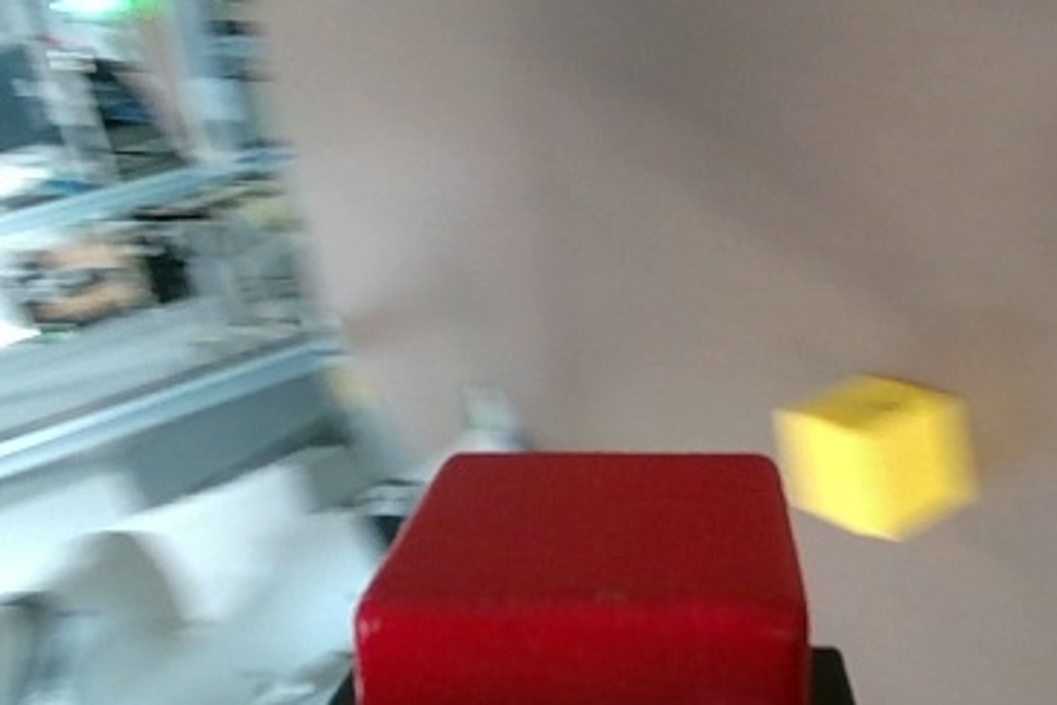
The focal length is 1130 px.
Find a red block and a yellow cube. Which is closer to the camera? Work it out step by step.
Red block: pixel (589, 651), depth ≈ 12.5 cm
Yellow cube: pixel (880, 450), depth ≈ 46.1 cm
Compare the depths: 12.5 < 46.1
Closer to the camera: red block
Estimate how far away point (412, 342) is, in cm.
120.2
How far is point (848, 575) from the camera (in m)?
0.592
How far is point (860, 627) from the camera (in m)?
0.598
